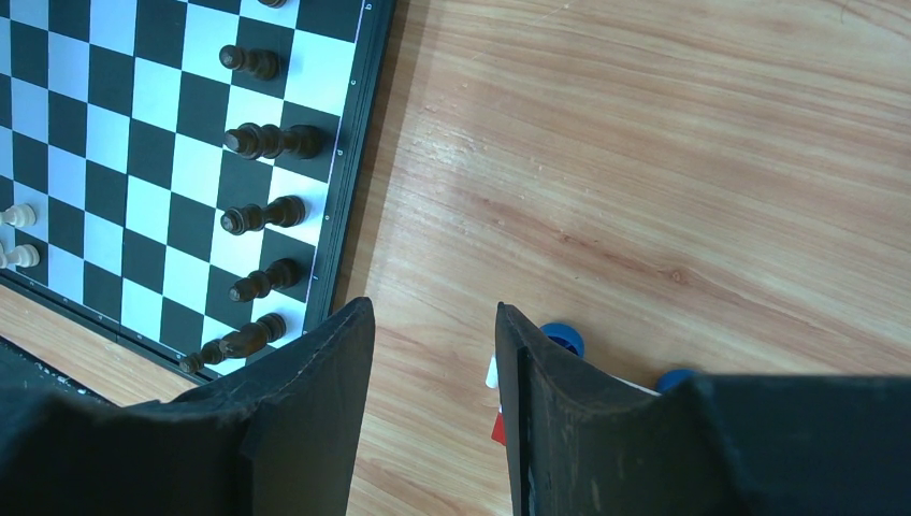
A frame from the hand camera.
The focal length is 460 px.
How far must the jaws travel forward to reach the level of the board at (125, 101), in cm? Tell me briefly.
16.7 cm more.
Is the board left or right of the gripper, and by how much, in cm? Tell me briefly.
19.3 cm left to line up with the board.
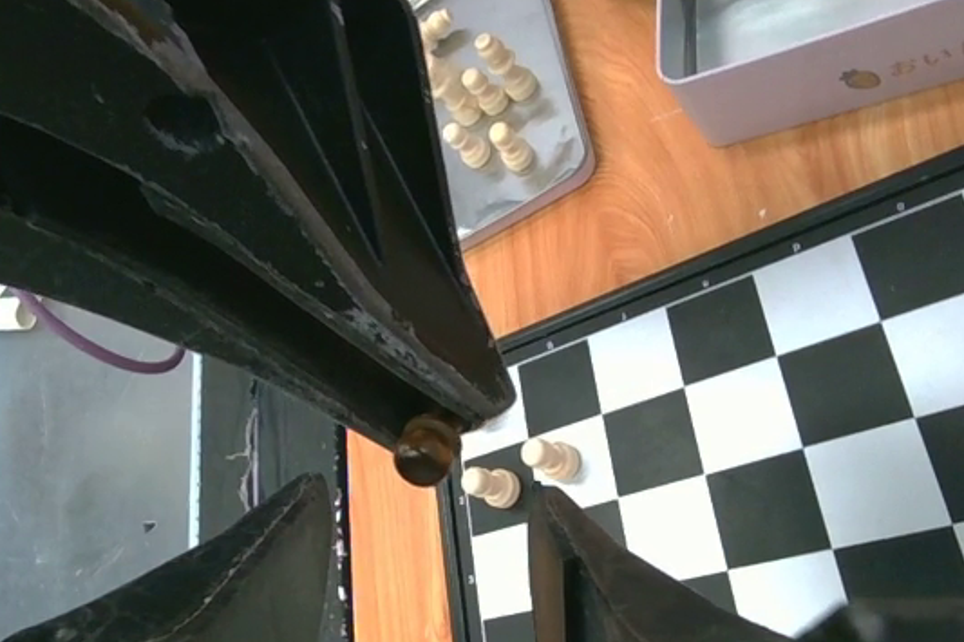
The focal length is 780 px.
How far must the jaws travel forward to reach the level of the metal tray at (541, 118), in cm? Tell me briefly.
28.5 cm more.
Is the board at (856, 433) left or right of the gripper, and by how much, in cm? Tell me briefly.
14.0 cm right to line up with the board at (856, 433).
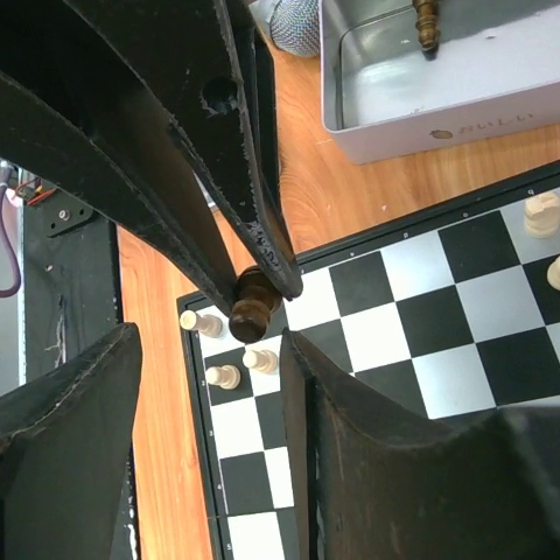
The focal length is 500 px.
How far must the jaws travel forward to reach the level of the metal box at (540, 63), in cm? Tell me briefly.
22.0 cm more.
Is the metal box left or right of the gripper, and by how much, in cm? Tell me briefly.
20.0 cm right to line up with the metal box.
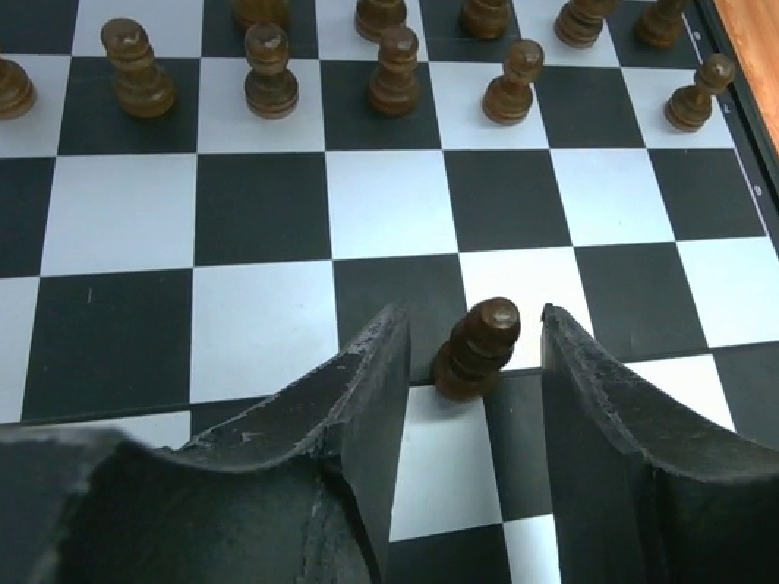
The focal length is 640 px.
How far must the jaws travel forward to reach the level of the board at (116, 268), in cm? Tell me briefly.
1.5 cm more.
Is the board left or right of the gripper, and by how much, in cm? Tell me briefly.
9.2 cm left to line up with the board.
